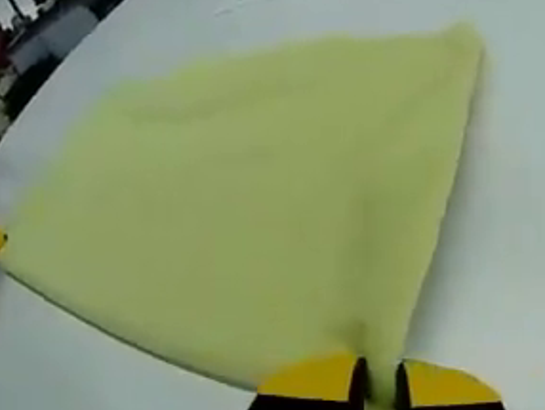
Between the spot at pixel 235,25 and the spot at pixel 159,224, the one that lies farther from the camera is the spot at pixel 235,25.
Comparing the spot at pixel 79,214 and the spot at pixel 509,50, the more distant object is the spot at pixel 79,214.
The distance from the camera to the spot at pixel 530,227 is 0.130 m.
